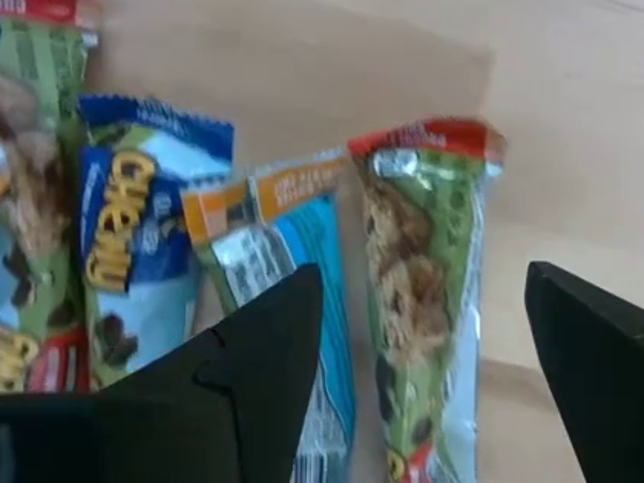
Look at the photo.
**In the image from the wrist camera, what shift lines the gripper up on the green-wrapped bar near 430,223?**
0.000 m left and 0.007 m up

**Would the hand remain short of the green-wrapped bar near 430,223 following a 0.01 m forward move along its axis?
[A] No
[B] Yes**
[B]

